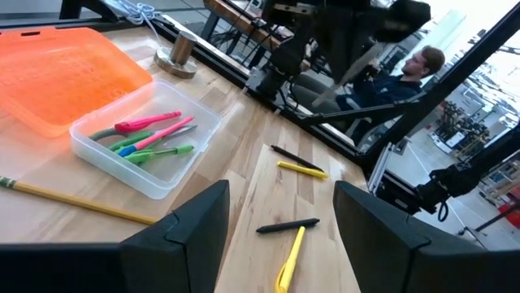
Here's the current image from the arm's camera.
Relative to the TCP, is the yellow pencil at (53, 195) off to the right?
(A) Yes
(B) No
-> (B)
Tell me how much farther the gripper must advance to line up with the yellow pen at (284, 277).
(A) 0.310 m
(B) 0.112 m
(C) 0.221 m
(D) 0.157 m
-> (D)
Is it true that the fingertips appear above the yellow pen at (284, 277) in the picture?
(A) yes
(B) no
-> (A)
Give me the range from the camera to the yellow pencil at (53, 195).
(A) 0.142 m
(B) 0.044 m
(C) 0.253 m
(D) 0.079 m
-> (C)
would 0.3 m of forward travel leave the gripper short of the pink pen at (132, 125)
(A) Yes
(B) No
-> (B)
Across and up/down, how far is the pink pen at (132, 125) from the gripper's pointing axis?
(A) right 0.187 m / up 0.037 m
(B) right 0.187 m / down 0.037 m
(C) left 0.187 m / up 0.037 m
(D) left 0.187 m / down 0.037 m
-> (D)
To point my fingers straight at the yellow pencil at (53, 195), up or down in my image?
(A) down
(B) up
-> (A)
